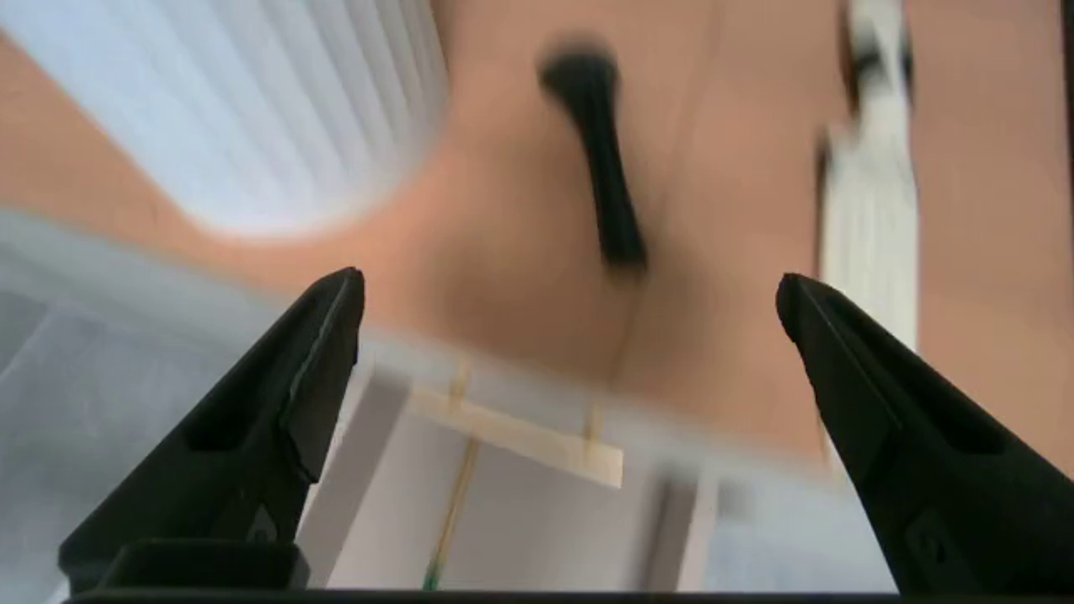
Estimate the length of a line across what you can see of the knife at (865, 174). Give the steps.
Real size ≈ 5.8 cm
Endpoints: (818, 174), (913, 174)
Size in pixels = 913 - 818 = 95 px
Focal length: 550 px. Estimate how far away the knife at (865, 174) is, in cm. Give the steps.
Distance = focal length × real size / size in pixels = 550 × 5.8 / 95 = 33.6 cm
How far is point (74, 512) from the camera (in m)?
0.981
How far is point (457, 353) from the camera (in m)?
0.278
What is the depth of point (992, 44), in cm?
40.1
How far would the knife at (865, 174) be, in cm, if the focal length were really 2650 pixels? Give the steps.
Distance = focal length × real size / size in pixels = 2650 × 5.8 / 95 = 161.8 cm
